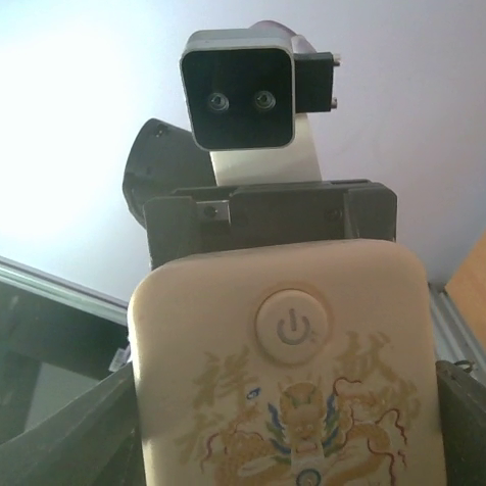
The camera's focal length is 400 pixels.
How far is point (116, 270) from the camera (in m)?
0.747
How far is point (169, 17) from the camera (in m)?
0.561
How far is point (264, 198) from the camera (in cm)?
16.6
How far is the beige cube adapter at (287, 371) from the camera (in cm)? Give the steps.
Actual span ≈ 6.0 cm
Edges: (137, 386), (434, 358)
Span in the image = √((434 - 137)² + (386 - 358)²) = 298 px
Depth = focal length · actual span / span in the image = 400 · 6.0 / 298 = 8.1 cm
